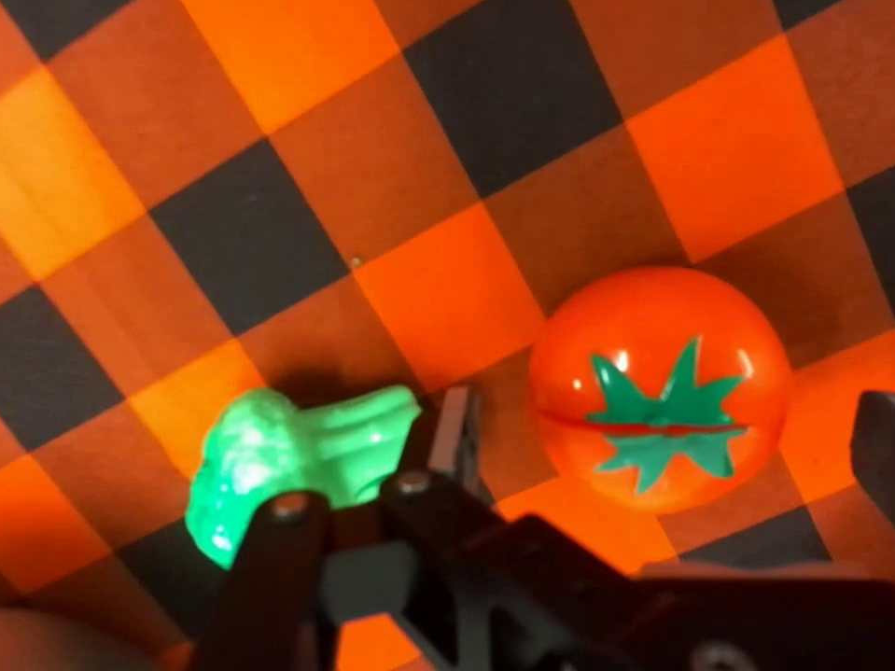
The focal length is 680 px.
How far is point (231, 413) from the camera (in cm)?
16.5
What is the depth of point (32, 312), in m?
0.194
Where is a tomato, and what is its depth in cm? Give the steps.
Position in the image: (659, 369)
Endpoints: (538, 428), (782, 347)
Size in the image = √((782 − 538)² + (428 − 347)²) = 257 px
Actual size ≈ 5.6 cm
Depth = focal length × actual size / size in the image = 680 × 5.6 / 257 = 14.8 cm
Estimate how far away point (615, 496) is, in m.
0.154
